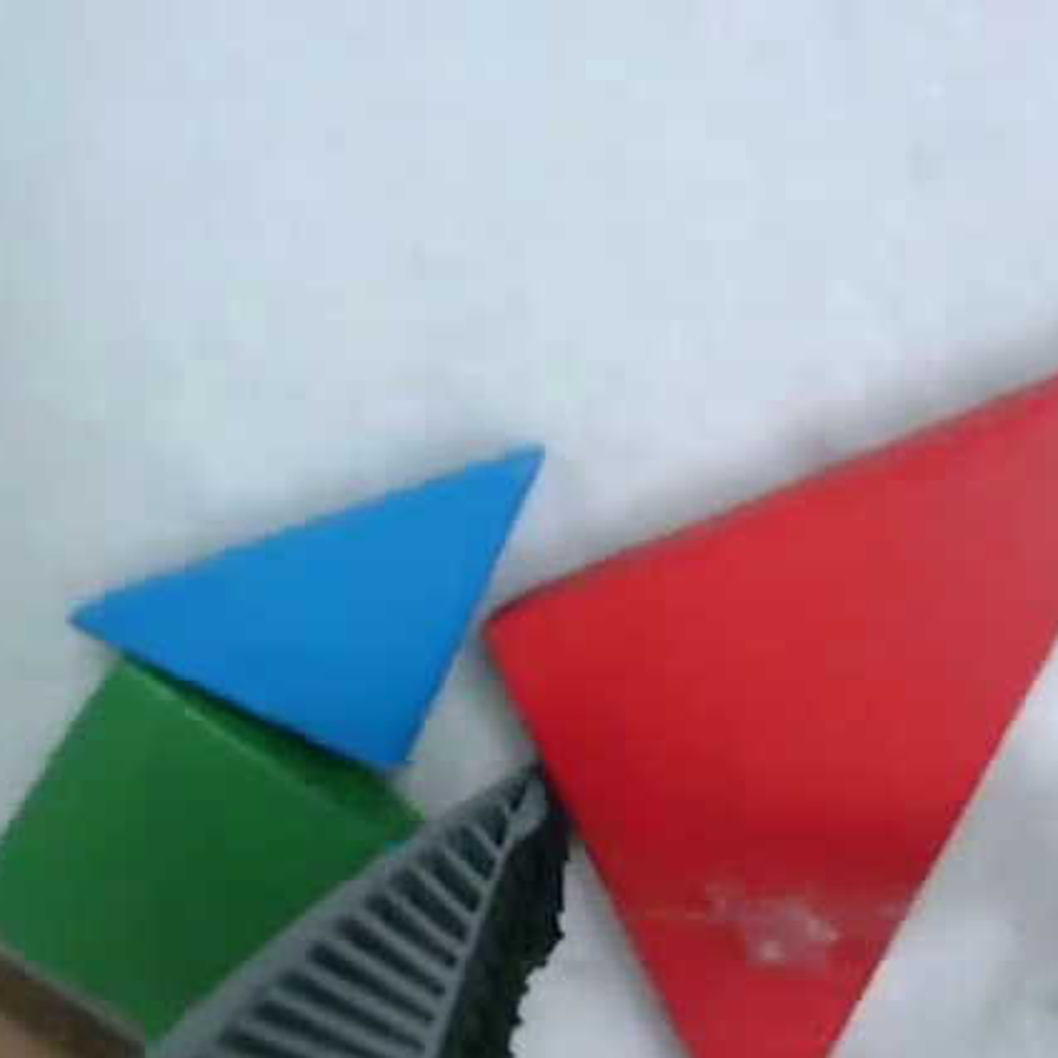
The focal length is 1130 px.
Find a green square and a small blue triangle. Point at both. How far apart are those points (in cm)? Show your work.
Green square: at (163, 839), depth ≈ 11.2 cm
Small blue triangle: at (328, 614), depth ≈ 10.9 cm
Gap in the image plane ≈ 2.8 cm
Depth gap = 11.2 − 10.9 = 0.3 cm
Distance = √(gap in the image plane² + depth gap²) = √(2.8² + 0.3²) = 2.8 cm
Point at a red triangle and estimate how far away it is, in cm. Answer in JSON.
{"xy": [826, 726], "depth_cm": 11.0}
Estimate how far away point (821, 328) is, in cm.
10.6
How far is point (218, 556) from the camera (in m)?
0.108
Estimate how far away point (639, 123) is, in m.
0.101
